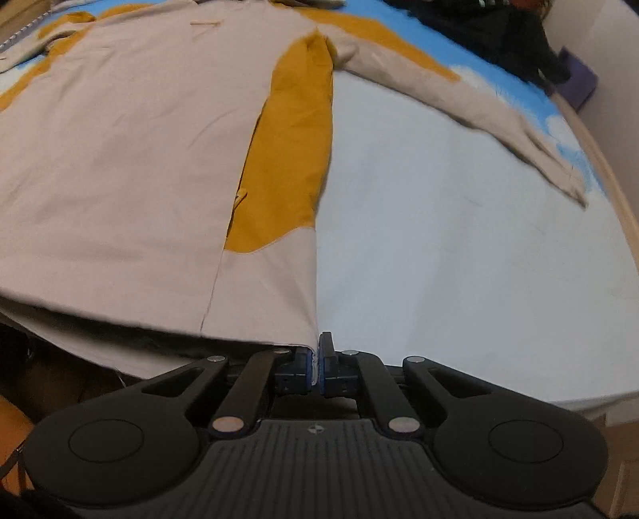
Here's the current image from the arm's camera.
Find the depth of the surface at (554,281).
27.6 cm
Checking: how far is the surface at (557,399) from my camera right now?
21.1 cm
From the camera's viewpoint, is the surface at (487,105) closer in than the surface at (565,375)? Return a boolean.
False
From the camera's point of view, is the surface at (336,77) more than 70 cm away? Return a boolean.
False
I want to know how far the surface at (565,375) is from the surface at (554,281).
11.3 cm
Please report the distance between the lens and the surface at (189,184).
21.1 cm
